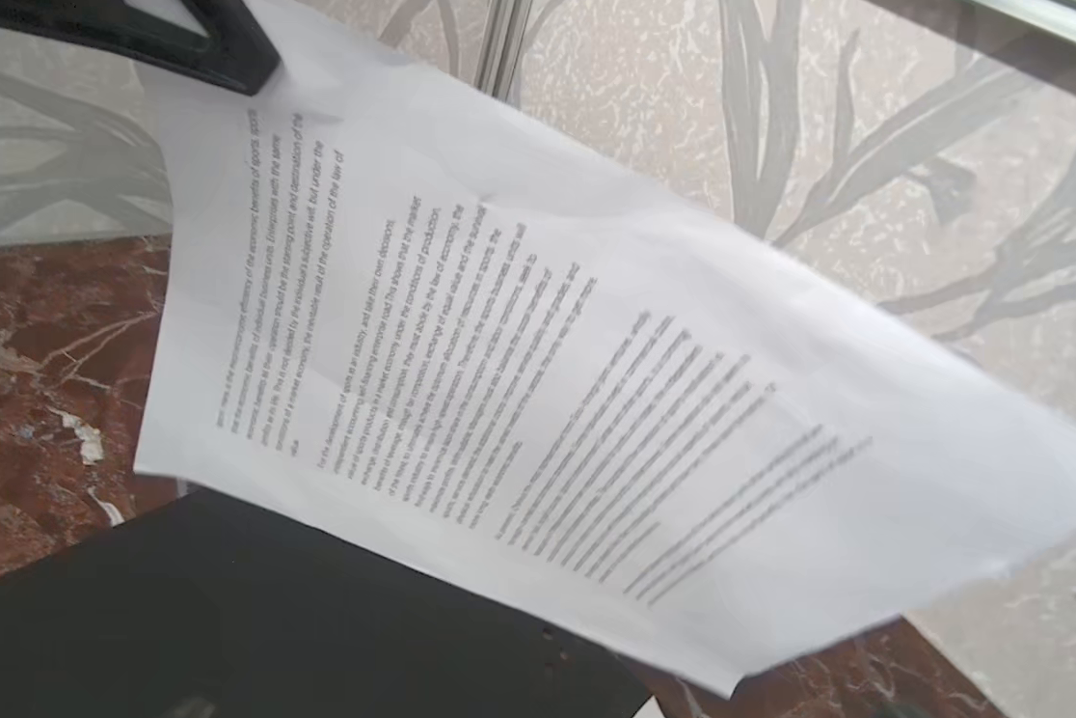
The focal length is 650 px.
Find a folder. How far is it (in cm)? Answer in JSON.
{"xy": [416, 713], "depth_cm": 35.2}
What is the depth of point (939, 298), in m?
0.498
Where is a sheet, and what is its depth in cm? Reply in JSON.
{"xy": [486, 360], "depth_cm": 20.2}
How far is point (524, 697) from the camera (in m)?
0.376
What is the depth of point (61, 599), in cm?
34.1
